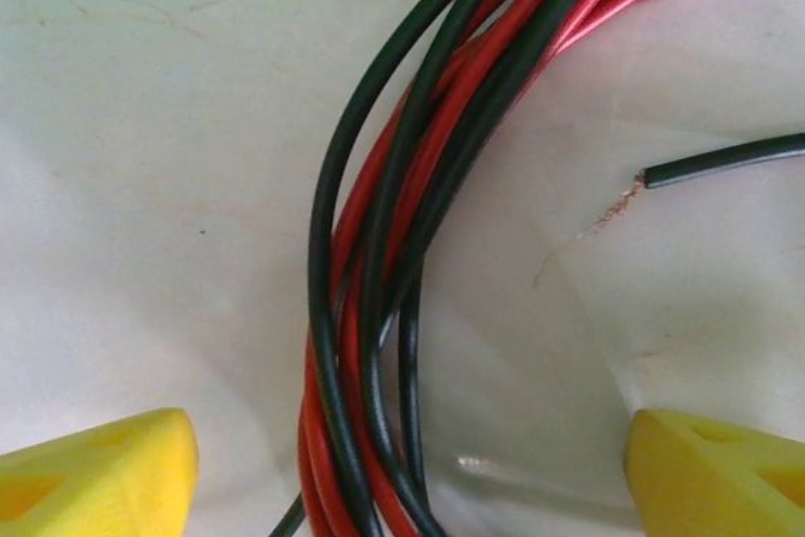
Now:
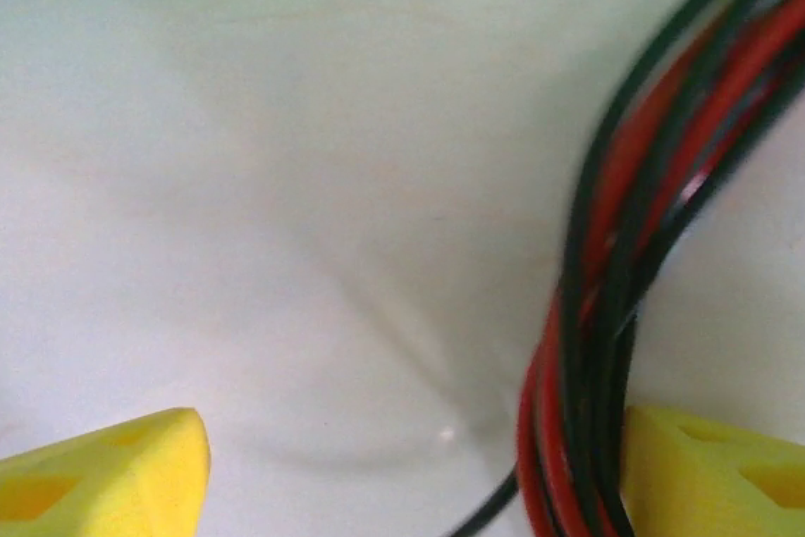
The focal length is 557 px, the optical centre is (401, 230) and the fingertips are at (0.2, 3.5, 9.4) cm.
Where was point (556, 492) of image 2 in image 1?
[324, 501]
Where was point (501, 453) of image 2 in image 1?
[293, 474]
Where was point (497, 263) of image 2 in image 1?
[268, 280]
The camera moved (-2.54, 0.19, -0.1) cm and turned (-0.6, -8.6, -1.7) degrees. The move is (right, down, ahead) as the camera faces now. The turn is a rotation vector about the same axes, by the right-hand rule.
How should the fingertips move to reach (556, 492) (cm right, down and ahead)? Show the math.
Match in image 1: (324, 501)
Lens distortion: small
Corrected for the turn = (324, 501) rotated by (0.6, 8.6, 1.7) degrees = (400, 490)
Disparity in x = 400 - 556 = -156 px
Pixels from centre = 400 - 401 = -1 px
Depth = (focal length · move right - pixels from centre · move ahead) / disparity = (557 · (-2.54) - (-1) · (-0.1)) / (-156) = (-1414.78 - 0.1) / (-156) = -1414.88 / (-156) = 9.1 cm
Right of the camera = (x - centre x) · depth / focal length = (556 - 401) · 9.1 / 557 = 2.5 cm
Down from the camera = (y - centre y) · depth / focal length = (492 - 230) · 9.1 / 557 = 4.3 cm
From the fingertips = (right, down, depth) - fingertips = (2.5, 4.3, 9.1) - (0.2, 3.5, 9.4) = (2.3, 0.8, -0.3) cm
Is that point where the fingertips would close? maybe
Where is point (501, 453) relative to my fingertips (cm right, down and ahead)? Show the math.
Match in image 1: (293, 474)
Lens distortion: small
Corrected for the turn = (293, 474) rotated by (0.6, 8.6, 1.7) degrees = (371, 461)
Disparity in x = 371 - 501 = -130 px
Pixels from centre = 371 - 401 = -30 px
Depth = (focal length · move right - pixels from centre · move ahead) / disparity = (557 · (-2.54) - (-30) · (-0.1)) / (-130) = (-1414.78 - 3) / (-130) = -1417.78 / (-130) = 10.9 cm
Right of the camera = (x - centre x) · depth / focal length = (501 - 401) · 10.9 / 557 = 2.0 cm
Down from the camera = (y - centre y) · depth / focal length = (453 - 230) · 10.9 / 557 = 4.4 cm
From the fingertips = (right, down, depth) - fingertips = (2.0, 4.4, 10.9) - (0.2, 3.5, 9.4) = (1.8, 0.9, 1.5) cm
Is that point where the fingertips would close? maybe
